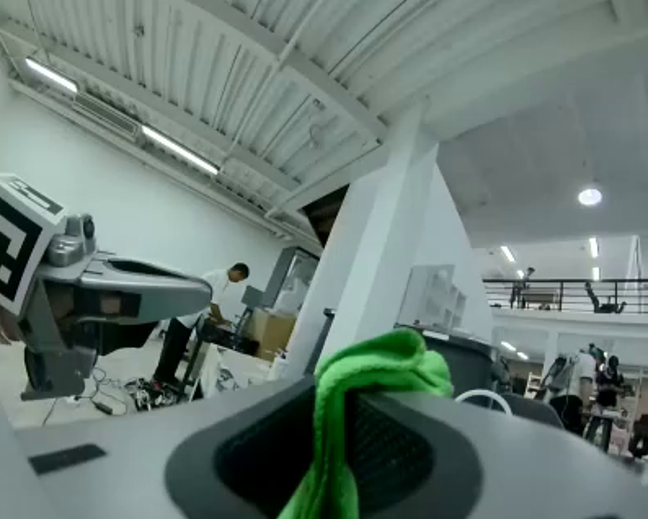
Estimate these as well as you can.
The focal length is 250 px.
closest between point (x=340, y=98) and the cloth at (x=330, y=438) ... The cloth at (x=330, y=438)
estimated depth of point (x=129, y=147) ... 3.10 m
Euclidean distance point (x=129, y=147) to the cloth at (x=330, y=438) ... 4.65 m
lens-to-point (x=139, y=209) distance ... 3.34 m
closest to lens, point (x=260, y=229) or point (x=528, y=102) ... Point (x=528, y=102)
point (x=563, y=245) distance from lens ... 4.43 m
